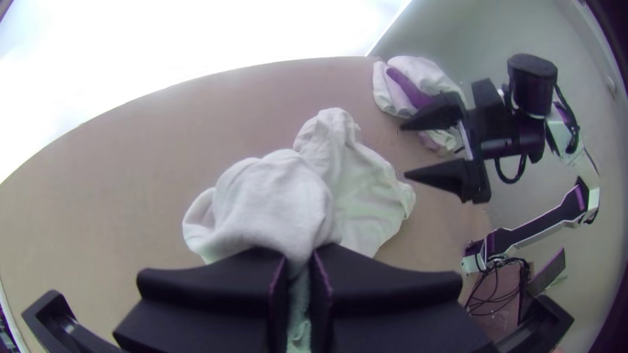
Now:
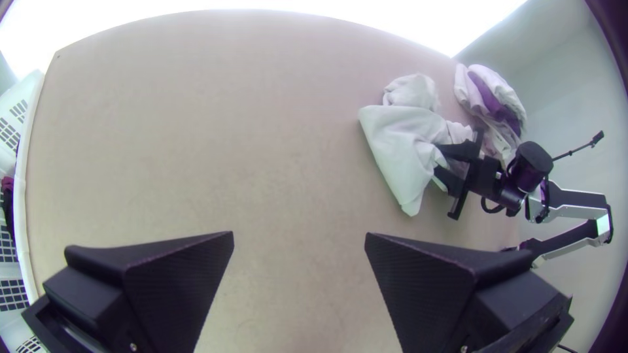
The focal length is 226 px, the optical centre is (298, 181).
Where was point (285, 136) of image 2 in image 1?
[180, 257]
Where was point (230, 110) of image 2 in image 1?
[127, 247]
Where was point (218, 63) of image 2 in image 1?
[104, 195]
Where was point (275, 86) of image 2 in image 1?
[157, 204]
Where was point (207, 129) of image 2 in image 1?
[117, 271]
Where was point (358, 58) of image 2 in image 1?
[244, 120]
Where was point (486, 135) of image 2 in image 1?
[422, 134]
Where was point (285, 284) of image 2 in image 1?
out of view
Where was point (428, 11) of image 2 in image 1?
[331, 12]
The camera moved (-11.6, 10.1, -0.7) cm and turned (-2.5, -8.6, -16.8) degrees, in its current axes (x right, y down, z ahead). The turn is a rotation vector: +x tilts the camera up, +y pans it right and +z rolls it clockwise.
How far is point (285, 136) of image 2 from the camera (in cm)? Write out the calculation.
In image 1: (180, 257)
Lens distortion: too large to triangulate
Depth by eye: about 27.9 cm
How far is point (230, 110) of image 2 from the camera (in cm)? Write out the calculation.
In image 1: (127, 247)
Lens distortion: too large to triangulate
Depth by eye: about 26.3 cm
